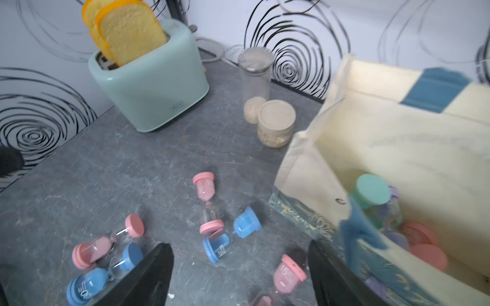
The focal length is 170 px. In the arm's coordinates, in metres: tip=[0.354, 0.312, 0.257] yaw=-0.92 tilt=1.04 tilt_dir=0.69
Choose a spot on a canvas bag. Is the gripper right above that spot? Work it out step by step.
Canvas bag: pixel (426, 150)
Going straight down, the gripper lands at: (250, 264)
Gap right in the picture ≈ 0.230 m
Gap up in the picture ≈ 0.113 m
Picture right, in the arm's axes = (cos(yaw), sin(yaw)) = (cos(-0.92), sin(-0.92)) = (0.606, -0.796)
Picture up, in the arm's axes = (-sin(yaw), cos(yaw)) = (0.796, 0.606)
Move = gap right × picture right + gap up × picture up = 0.230 × (0.606, -0.796) + 0.113 × (0.796, 0.606) = (0.229, -0.115) m
Target = tip + move = (0.354, 0.312) + (0.229, -0.115) = (0.583, 0.197) m
Distance to move = √(0.229² + (-0.115)²) = 0.256 m
Lined up (within 0.02 m)? 0.256 ≥ 0.02, so no
